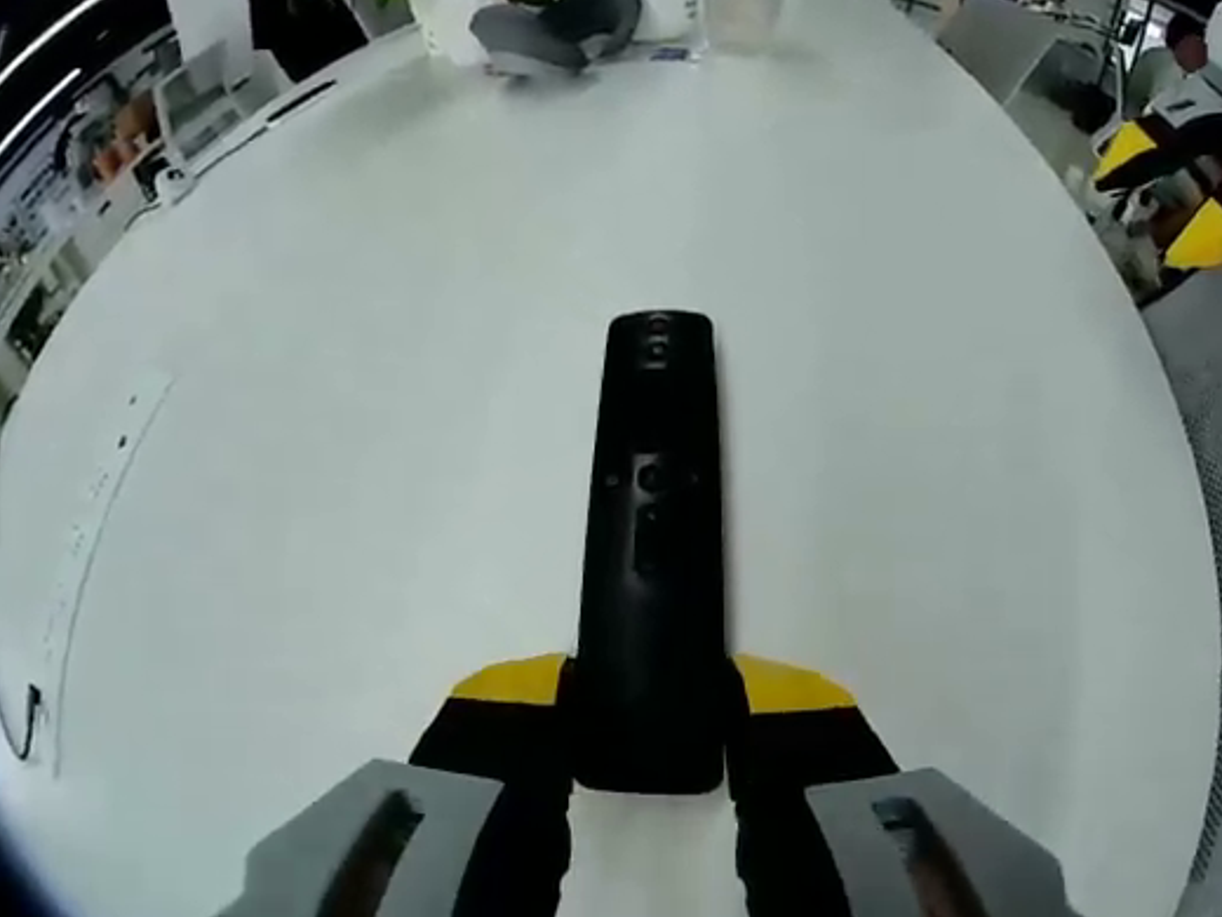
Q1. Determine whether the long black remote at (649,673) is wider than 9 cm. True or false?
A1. false

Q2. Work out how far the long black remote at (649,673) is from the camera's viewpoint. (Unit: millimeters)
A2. 102 mm

